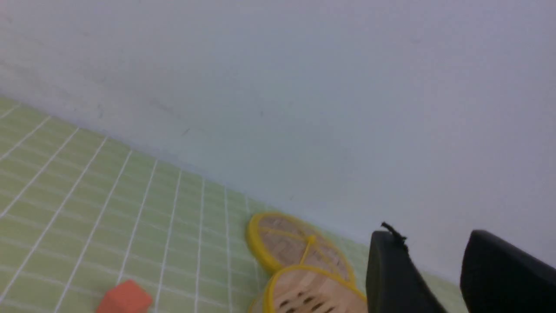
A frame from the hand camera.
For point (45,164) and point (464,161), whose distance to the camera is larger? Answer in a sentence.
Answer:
Of the pair point (45,164) and point (464,161), the one farther out is point (464,161).
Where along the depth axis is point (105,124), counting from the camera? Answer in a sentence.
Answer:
The range from the camera to point (105,124) is 0.746m.
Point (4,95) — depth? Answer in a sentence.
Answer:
Point (4,95) is at a depth of 0.699m.
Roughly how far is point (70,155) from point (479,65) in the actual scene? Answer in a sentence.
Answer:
The segment joining point (70,155) and point (479,65) has a length of 0.774m.
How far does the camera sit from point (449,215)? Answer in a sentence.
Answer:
Relative to the camera, point (449,215) sits at a depth of 0.945m.
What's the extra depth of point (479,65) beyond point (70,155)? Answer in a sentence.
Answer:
The additional distance from the camera to point (479,65), beyond point (70,155), is 0.151m.
